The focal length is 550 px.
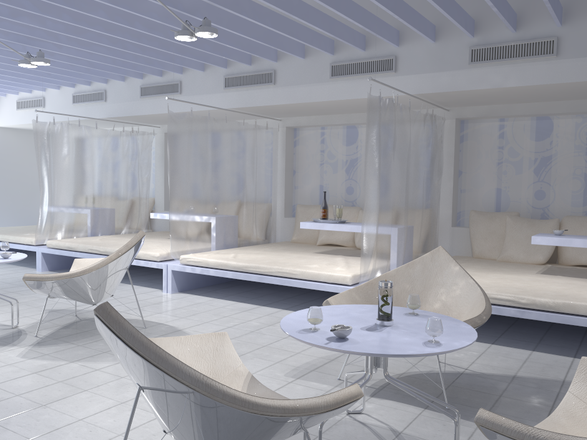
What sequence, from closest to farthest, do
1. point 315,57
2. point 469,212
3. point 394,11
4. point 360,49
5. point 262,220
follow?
point 394,11 → point 360,49 → point 315,57 → point 469,212 → point 262,220

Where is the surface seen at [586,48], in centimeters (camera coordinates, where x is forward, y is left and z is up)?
(443, -234, 136)

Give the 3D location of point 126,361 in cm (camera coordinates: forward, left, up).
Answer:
(171, 52, -44)

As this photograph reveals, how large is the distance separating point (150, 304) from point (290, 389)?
2.43 metres

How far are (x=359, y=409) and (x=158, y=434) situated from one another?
3.26 feet

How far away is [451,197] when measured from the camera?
607 cm

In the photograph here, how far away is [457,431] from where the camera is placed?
2.22 m

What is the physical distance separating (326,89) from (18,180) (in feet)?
20.8

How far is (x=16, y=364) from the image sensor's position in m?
3.36

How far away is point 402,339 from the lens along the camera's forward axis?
2156 millimetres

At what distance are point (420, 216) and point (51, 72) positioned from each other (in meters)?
4.81

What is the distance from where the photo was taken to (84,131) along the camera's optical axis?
7.28 m

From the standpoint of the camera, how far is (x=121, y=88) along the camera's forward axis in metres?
7.38

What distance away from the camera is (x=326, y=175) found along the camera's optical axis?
280 inches

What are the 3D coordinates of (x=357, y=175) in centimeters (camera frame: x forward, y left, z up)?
(689, -79, 56)

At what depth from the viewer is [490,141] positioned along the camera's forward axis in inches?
237

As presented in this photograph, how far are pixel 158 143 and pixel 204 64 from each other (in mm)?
2227

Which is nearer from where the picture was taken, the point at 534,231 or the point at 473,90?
the point at 473,90

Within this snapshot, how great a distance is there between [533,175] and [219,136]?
3.39 meters

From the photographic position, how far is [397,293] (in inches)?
137

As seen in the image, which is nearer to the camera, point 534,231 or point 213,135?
point 534,231

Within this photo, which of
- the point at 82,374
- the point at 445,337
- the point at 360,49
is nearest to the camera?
the point at 445,337

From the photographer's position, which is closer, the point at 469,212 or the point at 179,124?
the point at 179,124
